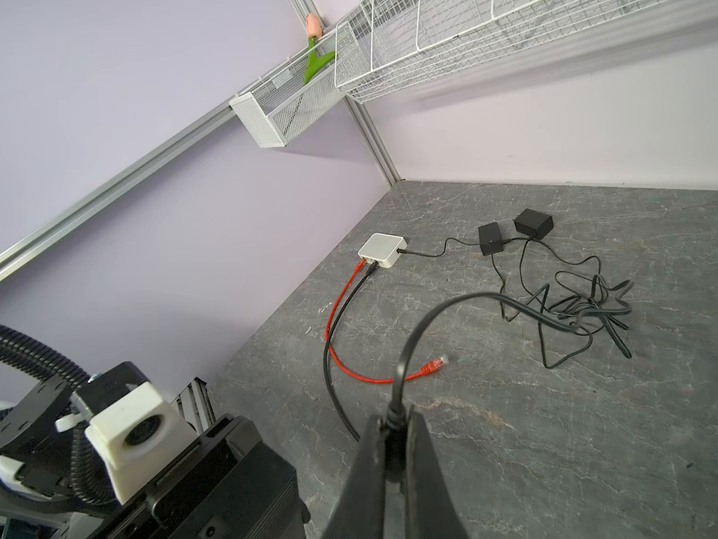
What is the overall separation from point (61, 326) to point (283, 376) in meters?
0.412

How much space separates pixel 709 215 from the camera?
13.52 inches

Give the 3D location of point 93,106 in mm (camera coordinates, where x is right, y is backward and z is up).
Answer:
(-459, -578, 269)

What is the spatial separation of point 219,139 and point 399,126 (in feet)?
1.415

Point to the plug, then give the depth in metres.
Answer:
(395, 444), 0.089 metres

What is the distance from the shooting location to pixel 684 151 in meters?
0.376

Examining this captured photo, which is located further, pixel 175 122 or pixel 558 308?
pixel 175 122

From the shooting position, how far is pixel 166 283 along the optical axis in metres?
0.697

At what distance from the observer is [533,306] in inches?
15.90

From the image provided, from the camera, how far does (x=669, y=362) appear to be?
281 mm

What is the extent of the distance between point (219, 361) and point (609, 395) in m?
0.783

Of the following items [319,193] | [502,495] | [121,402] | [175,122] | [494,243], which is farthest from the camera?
[319,193]

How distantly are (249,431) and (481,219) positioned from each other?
516 mm

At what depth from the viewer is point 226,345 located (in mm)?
794

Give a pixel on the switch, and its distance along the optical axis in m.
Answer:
(382, 250), 0.668 m

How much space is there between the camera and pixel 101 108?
58.3 centimetres

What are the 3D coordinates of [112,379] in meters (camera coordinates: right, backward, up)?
(-0.149, -0.206, -0.062)

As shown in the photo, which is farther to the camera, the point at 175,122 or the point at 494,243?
the point at 175,122

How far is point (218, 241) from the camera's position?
732 mm
